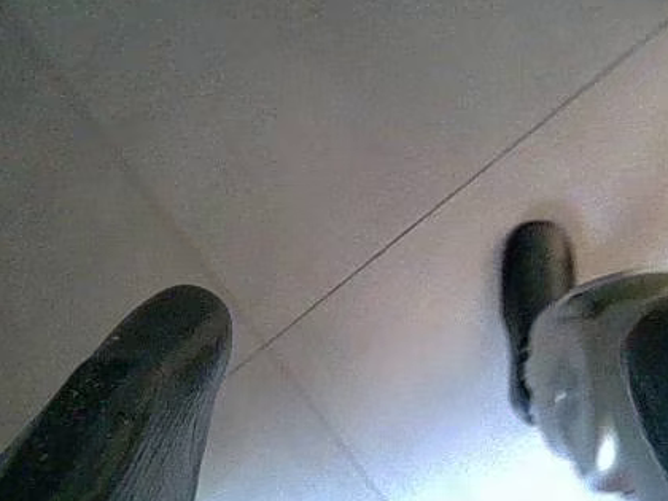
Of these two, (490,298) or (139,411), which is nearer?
(139,411)

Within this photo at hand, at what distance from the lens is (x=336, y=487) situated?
691mm

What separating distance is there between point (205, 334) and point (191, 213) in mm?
638

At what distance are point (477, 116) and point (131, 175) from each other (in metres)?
0.379

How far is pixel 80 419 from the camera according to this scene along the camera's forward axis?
67mm

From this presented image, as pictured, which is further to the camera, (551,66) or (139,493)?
(551,66)

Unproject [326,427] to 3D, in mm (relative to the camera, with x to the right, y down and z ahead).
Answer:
(-7, 189, 689)

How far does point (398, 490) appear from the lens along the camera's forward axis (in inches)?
26.56

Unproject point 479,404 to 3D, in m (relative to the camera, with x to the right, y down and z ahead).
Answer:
(0.149, 0.157, 0.647)

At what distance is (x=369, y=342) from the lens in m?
0.672

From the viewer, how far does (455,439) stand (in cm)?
65.6

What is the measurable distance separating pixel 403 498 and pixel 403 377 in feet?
0.436

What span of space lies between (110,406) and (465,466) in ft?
2.109

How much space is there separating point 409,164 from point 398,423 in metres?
0.267

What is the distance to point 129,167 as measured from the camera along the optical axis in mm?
741

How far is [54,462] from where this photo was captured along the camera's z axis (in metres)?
0.061

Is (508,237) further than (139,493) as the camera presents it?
Yes

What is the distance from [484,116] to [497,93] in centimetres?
2.5

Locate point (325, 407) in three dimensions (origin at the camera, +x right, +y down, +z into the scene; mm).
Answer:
(-9, 168, 688)

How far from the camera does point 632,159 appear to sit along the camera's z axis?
607mm

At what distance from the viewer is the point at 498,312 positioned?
63.9cm
